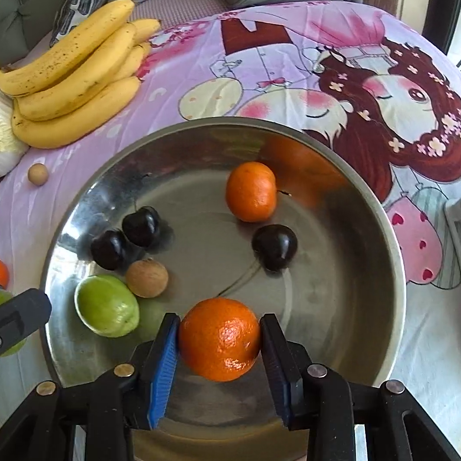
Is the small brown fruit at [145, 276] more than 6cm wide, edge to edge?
No
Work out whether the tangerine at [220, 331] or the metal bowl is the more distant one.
The metal bowl
